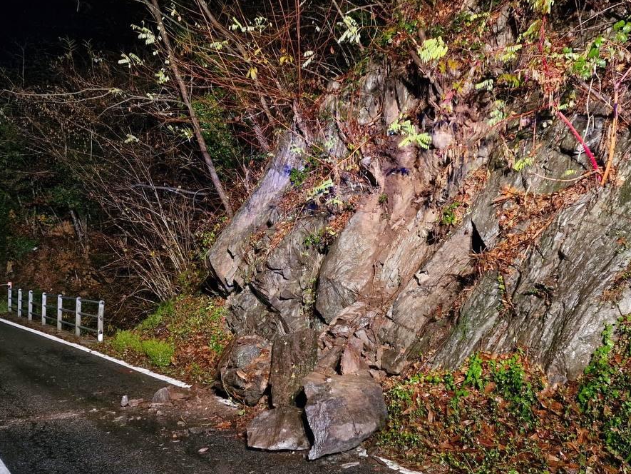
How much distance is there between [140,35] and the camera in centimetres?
1129

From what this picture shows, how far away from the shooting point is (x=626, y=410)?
4.38 m

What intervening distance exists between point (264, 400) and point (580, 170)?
16.9ft

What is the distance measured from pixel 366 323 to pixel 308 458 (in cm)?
245

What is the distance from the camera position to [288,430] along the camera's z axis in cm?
552

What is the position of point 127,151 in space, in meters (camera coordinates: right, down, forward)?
(-5.80, -2.61, 16.01)

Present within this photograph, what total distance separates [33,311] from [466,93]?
1645cm

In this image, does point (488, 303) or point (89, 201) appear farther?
point (89, 201)

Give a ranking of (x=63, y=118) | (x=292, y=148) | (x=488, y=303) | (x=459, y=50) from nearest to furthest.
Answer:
1. (x=488, y=303)
2. (x=459, y=50)
3. (x=292, y=148)
4. (x=63, y=118)

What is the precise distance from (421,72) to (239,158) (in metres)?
6.61

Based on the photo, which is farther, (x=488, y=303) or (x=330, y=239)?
(x=330, y=239)

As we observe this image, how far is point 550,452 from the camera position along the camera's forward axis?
452 cm

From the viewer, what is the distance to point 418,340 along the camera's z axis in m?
6.53

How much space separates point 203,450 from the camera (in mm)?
5451

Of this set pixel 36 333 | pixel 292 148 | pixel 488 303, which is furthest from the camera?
pixel 36 333

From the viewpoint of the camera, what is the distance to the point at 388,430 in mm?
5486

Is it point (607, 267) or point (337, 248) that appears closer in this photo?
point (607, 267)

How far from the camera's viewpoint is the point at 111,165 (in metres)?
16.6

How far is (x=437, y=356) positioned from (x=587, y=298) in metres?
1.84

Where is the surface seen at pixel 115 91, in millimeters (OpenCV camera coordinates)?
(-4605, -3337, 12075)

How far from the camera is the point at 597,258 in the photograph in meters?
5.57

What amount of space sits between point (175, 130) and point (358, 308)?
372 inches

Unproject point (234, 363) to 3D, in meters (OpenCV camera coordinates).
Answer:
(-1.24, 1.94, 7.69)
